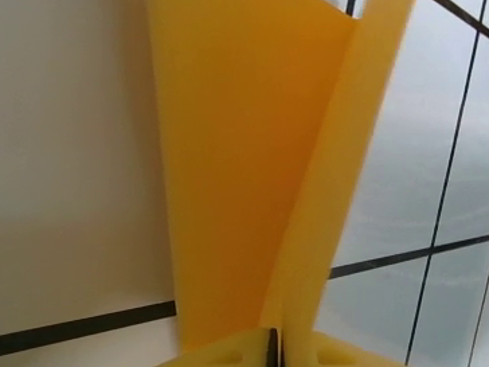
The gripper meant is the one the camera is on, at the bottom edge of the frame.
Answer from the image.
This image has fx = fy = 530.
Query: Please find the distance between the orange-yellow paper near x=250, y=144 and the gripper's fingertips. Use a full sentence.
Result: From the fingertips, the distance to the orange-yellow paper near x=250, y=144 comes to 50 mm.
